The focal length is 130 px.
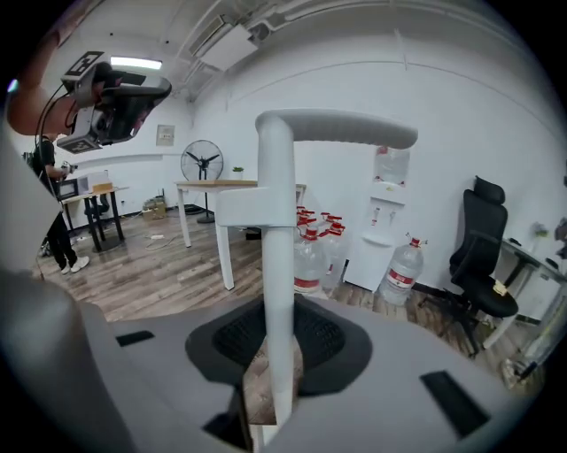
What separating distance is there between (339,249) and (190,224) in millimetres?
2315

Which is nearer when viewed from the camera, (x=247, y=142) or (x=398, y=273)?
(x=398, y=273)

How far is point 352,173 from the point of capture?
1065 millimetres

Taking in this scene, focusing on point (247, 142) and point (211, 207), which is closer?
point (247, 142)

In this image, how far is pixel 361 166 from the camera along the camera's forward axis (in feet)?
3.280

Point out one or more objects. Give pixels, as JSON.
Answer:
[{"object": "stem", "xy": [279, 293]}]

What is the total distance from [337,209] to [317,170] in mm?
433

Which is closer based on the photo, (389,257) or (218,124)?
(389,257)

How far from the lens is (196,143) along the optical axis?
1.723 meters

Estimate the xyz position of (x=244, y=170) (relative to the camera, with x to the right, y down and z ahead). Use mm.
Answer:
(-569, -867, 1813)

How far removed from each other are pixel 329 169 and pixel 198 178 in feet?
6.924

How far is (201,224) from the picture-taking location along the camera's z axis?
207.6 centimetres

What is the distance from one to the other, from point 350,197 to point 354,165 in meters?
0.288

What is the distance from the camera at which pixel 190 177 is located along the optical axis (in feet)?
6.316

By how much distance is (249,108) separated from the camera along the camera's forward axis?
1.498 metres

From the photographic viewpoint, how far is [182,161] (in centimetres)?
176.1

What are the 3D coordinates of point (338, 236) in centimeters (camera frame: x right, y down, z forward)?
(36.7, 4.5, 84.9)

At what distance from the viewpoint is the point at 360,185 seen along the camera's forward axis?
1.051m
